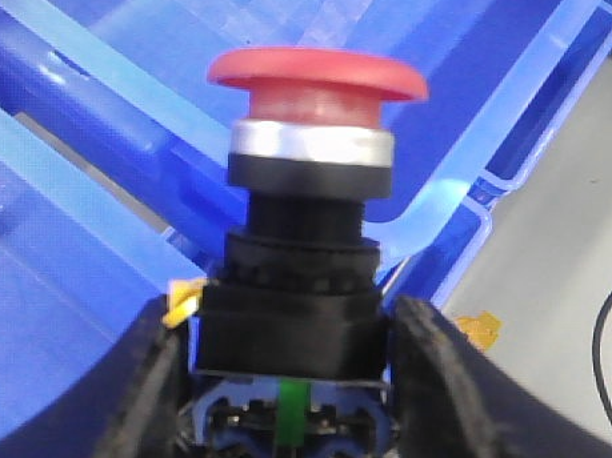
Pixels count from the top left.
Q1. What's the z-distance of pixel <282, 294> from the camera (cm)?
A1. about 10.7 cm

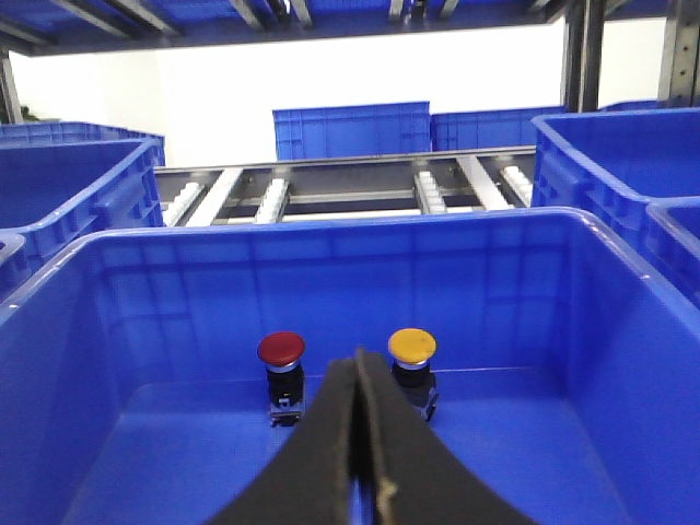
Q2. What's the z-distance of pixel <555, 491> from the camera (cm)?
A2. about 40.3 cm

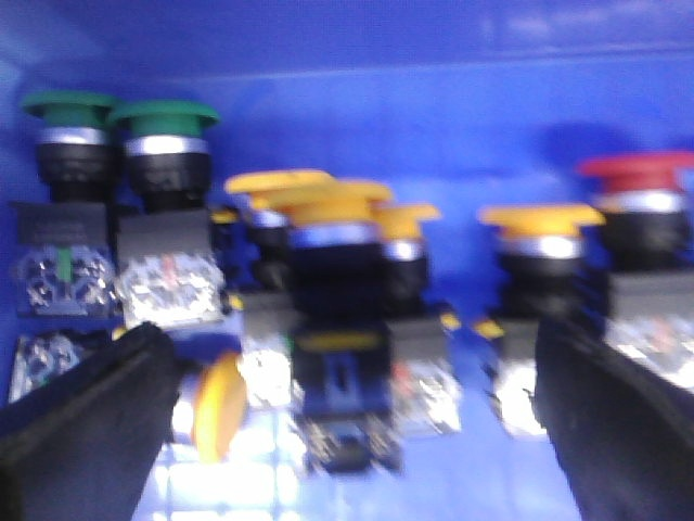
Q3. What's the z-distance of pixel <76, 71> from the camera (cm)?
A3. about 19.6 cm

